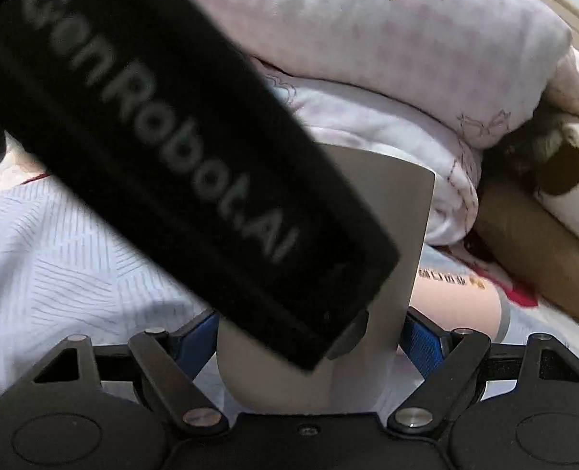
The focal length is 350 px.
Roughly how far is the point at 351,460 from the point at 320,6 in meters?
0.395

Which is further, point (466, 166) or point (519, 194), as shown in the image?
point (519, 194)

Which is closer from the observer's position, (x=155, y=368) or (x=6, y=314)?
(x=155, y=368)

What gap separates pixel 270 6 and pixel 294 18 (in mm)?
33

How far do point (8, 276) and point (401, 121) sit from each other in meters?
0.372

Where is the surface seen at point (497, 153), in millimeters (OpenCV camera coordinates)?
(358, -142, 531)

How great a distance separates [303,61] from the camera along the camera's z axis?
1.248 ft

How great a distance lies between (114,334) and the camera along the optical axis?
161 mm

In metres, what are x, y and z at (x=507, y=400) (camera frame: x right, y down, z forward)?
(0.042, 0.033, 0.055)

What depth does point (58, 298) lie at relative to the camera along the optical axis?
0.557 ft

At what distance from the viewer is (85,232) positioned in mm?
221

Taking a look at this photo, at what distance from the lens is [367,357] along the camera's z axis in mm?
106

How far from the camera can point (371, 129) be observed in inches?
14.04

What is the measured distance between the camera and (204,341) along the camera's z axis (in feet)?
0.378

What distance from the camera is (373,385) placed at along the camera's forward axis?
11.1 centimetres

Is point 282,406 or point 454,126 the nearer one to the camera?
point 282,406

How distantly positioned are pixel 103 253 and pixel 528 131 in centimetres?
58.5
